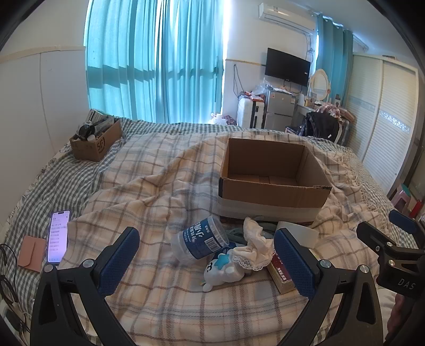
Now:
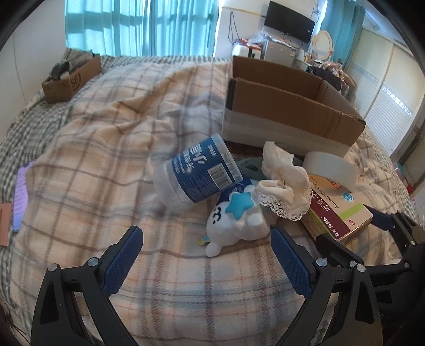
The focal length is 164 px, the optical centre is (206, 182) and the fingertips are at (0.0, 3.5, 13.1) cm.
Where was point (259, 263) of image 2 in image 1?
[234, 295]
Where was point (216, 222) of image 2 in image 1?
[208, 271]
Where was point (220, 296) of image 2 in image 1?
[208, 313]
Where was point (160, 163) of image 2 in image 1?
[175, 231]
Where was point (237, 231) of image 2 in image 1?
[220, 276]
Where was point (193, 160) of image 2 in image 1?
[195, 234]
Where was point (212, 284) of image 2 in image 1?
[204, 306]
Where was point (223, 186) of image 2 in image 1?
[215, 249]
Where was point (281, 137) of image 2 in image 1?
[258, 212]
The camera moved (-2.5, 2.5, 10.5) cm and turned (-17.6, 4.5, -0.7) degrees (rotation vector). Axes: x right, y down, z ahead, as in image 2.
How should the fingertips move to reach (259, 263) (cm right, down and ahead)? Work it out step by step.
In image 1: (234, 295)
Lens distortion: significant, but it mostly cancels in the depth
Corrected for the turn = (234, 295) rotated by (17.6, -4.5, 0.7) degrees = (217, 232)
Disparity in x = 217 - 259 = -42 px
Pixels from centre = 217 - 206 = 11 px
Depth = (focal length * move right - pixels from centre * move ahead) / disparity = (164 * (-2.5) - 11 * 10.5) / (-42) = (-410 - 115.5) / (-42) = -525.5 / (-42) = 12.5 cm
Right of the camera ~ 4.6 cm
Down from the camera ~ 7.1 cm
Offset = (right, down, depth) - fingertips = (4.6, 7.1, 12.5) - (0.0, 3.5, 13.1) = (4.6, 3.6, -0.6) cm
Between the fingers? no
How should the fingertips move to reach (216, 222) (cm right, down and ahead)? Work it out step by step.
In image 1: (208, 271)
Lens distortion: significant, but it mostly cancels in the depth
Corrected for the turn = (208, 271) rotated by (17.6, -4.5, 0.7) degrees = (195, 214)
Disparity in x = 195 - 216 = -21 px
Pixels from centre = 195 - 206 = -11 px
Depth = (focal length * move right - pixels from centre * move ahead) / disparity = (164 * (-2.5) - (-11) * 10.5) / (-21) = (-410 - (-115.5)) / (-21) = -294.5 / (-21) = 14.0 cm
Right of the camera = (x - centre x) * depth / focal length = (216 - 206) * 14.0 / 164 = 0.9 cm
Down from the camera = (y - centre y) * depth / focal length = (222 - 182) * 14.0 / 164 = 3.4 cm
Offset = (right, down, depth) - fingertips = (0.9, 3.4, 14.0) - (0.0, 3.5, 13.1) = (0.9, -0.1, 0.9) cm
Between the fingers? maybe
